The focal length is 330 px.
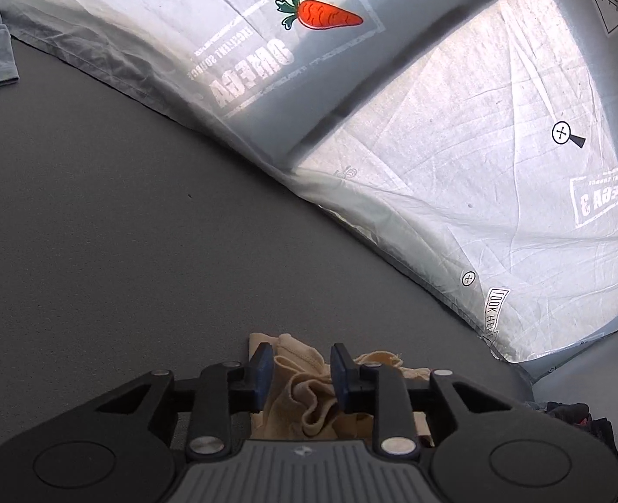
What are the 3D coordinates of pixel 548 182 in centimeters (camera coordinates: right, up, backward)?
(28.7, 8.8, -30.7)

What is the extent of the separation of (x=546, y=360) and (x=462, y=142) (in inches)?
26.52

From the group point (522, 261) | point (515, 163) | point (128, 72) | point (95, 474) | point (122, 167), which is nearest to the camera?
point (95, 474)

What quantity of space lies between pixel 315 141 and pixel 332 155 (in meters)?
0.02

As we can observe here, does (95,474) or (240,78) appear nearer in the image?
(95,474)

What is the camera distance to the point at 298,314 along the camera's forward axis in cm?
26.9

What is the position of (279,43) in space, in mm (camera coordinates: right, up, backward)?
(-25, 189, -250)

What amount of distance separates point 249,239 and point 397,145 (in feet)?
0.57

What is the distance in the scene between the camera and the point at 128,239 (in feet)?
0.65

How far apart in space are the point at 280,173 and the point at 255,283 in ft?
0.42

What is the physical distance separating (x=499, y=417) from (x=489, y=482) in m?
0.02

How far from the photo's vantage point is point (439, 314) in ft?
1.53

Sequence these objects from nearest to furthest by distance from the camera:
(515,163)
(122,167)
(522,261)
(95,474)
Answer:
(95,474) < (122,167) < (515,163) < (522,261)

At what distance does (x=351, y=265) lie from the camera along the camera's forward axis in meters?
0.36

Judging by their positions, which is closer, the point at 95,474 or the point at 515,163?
the point at 95,474

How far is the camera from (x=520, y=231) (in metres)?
0.38

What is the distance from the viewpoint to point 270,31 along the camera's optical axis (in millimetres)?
242

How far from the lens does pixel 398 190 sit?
349 mm

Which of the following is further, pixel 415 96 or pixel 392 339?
pixel 392 339

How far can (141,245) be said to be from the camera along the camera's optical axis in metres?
0.20

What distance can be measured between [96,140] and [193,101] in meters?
0.11

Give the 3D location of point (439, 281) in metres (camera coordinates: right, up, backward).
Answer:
(0.201, -0.043, -0.470)

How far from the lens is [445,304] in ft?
1.64
